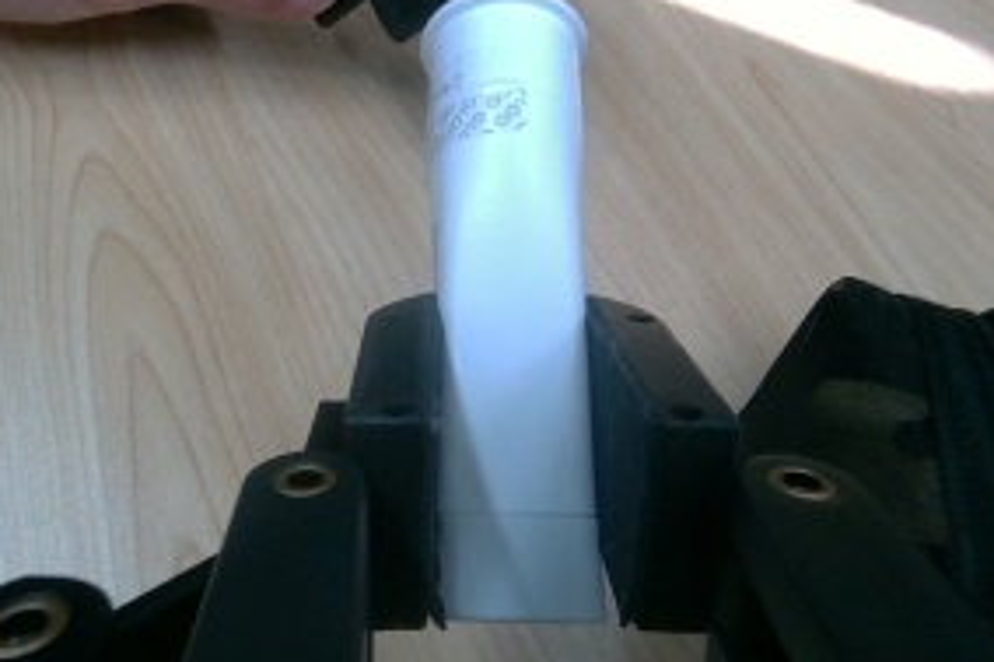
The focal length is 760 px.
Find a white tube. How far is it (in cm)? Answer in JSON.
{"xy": [502, 40], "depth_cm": 11.9}
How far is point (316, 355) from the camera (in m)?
0.19
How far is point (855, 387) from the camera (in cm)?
13.8
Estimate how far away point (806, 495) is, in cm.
7.0
